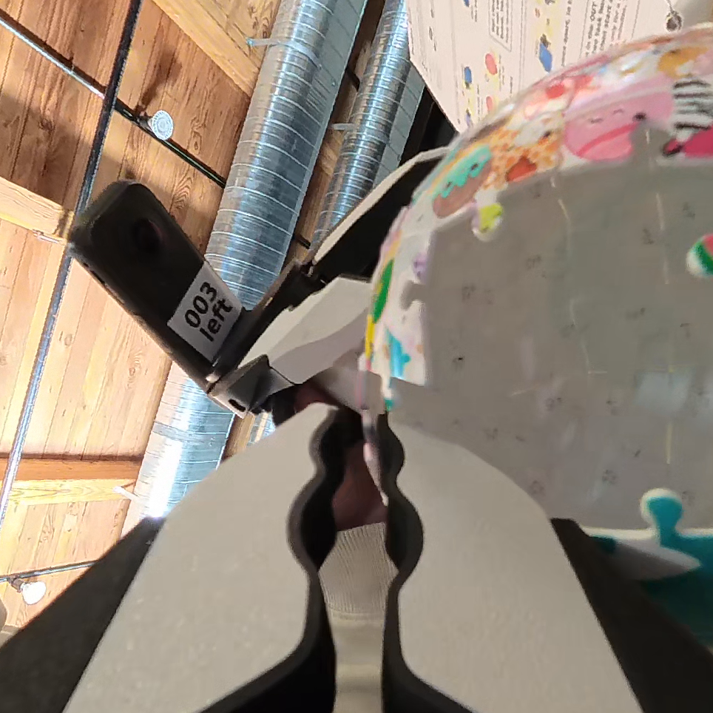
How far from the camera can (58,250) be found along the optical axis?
3.052 meters

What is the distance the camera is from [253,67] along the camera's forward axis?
138.93 inches

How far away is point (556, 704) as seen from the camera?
6.0 centimetres

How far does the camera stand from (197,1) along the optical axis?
3096mm

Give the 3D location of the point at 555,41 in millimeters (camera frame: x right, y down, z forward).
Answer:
(159, -237, 527)

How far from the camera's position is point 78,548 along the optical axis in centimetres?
352.5

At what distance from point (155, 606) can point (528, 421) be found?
2.46 inches

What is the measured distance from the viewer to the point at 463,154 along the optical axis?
120mm

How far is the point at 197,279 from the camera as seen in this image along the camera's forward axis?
0.298 metres

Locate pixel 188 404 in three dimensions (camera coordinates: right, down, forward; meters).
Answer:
(-0.899, 0.310, 3.203)

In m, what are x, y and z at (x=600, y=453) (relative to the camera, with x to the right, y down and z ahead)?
(0.037, 0.016, 0.090)

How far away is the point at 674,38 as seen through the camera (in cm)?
10.8

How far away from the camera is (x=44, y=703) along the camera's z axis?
0.060 meters
